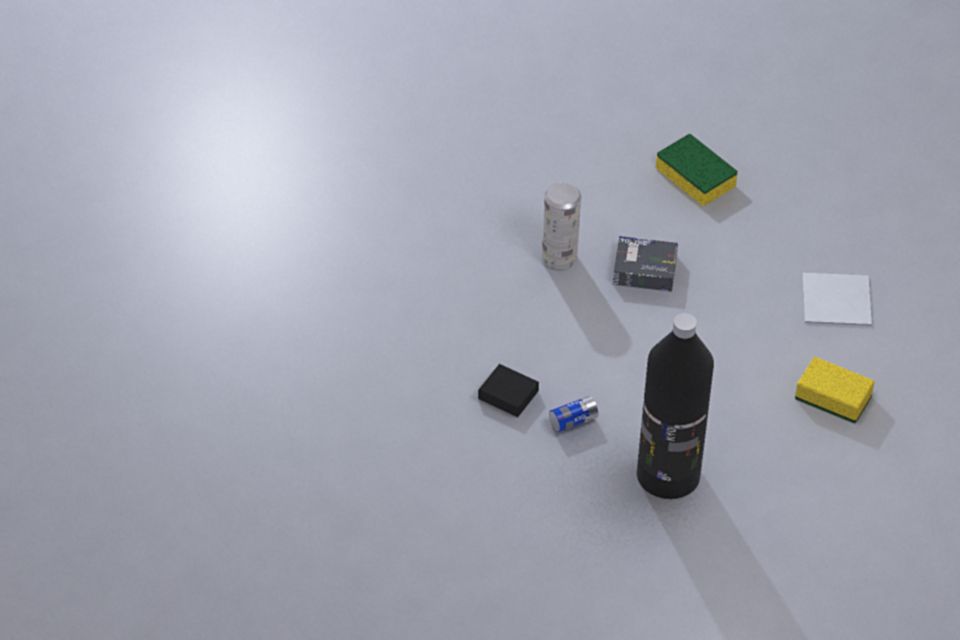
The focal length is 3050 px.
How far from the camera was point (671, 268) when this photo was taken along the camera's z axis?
442.0cm

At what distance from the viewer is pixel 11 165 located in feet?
14.996

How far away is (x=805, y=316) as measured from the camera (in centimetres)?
439.6

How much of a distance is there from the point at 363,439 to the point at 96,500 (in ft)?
1.238

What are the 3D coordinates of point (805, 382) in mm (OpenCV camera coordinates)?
(455, 87, 4270)

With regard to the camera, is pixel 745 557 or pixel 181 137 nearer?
pixel 745 557

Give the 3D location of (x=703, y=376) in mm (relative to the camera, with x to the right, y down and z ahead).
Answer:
(293, 74, 4001)

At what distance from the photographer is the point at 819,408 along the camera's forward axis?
4280mm

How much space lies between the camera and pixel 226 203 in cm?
452.8

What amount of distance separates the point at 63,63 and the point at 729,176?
104.8 centimetres

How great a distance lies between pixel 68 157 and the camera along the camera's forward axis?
4.585m

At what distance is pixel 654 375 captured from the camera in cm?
400.7

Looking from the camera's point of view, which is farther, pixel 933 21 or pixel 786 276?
pixel 933 21

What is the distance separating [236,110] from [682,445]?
3.260 ft

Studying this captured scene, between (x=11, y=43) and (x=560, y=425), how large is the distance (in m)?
1.150

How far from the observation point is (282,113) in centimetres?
466.1

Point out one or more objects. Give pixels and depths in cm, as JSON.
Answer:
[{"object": "tile", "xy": [836, 299], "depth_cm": 442.0}, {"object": "battery", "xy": [573, 414], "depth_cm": 422.6}]

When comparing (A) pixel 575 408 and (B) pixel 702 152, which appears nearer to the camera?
(A) pixel 575 408
